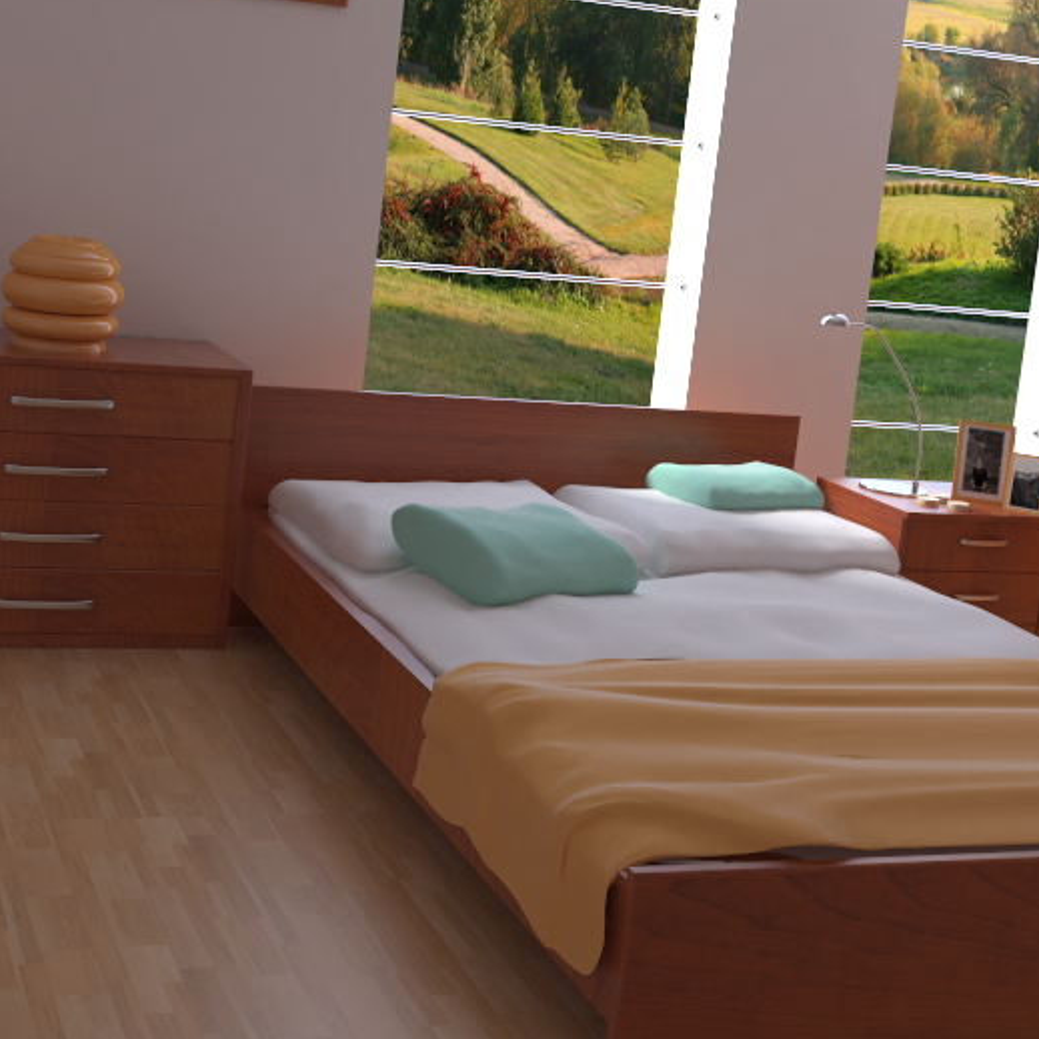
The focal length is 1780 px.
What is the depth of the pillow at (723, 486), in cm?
415.2
